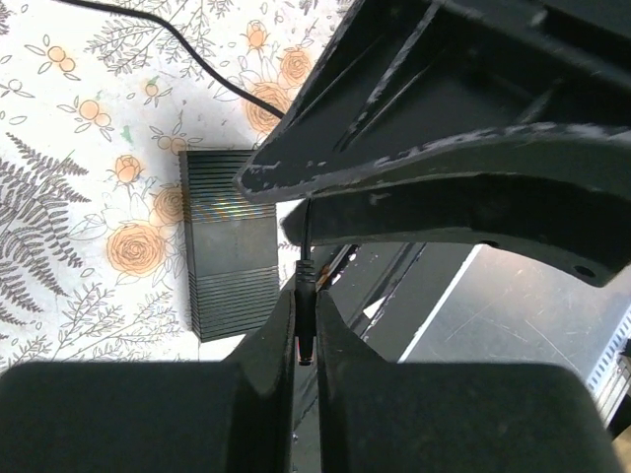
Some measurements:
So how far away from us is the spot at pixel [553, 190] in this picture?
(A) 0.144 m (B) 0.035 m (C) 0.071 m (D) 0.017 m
(A) 0.144 m
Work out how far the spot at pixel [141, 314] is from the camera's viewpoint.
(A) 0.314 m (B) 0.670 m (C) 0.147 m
(A) 0.314 m
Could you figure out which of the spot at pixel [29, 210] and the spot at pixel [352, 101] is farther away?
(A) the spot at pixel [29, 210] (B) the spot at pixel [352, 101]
(A) the spot at pixel [29, 210]
